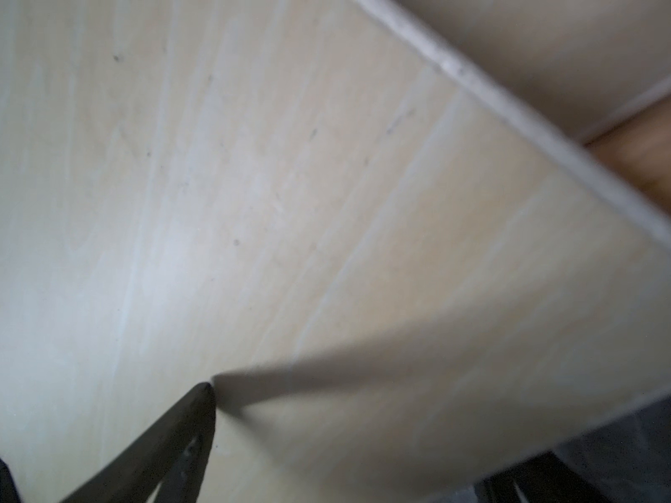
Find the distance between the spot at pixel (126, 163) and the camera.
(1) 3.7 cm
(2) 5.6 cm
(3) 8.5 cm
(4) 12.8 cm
(3)
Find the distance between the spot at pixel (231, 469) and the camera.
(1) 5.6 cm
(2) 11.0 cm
(2)
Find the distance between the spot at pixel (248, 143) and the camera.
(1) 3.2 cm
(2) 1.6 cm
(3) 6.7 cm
(3)
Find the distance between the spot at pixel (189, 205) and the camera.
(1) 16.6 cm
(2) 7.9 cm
(2)
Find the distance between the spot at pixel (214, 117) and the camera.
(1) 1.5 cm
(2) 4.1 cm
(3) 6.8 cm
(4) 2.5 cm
(3)
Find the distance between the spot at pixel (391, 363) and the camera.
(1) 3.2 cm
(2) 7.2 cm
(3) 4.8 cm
(2)
